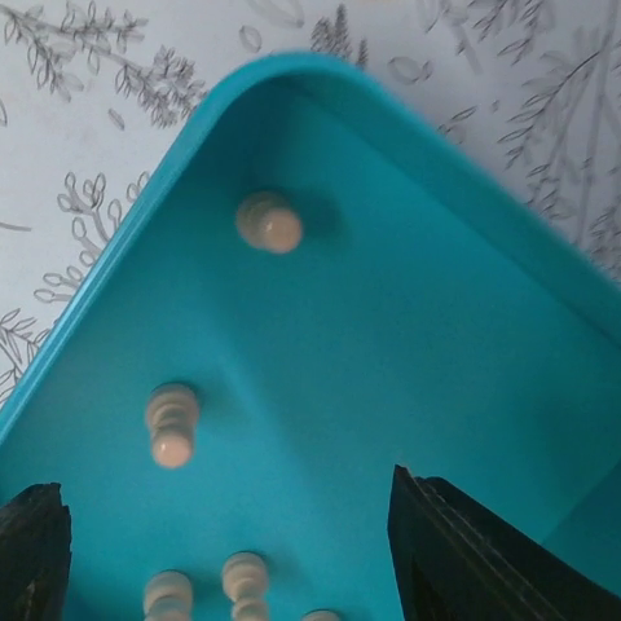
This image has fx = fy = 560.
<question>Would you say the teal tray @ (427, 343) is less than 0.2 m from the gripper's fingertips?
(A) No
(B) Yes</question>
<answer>B</answer>
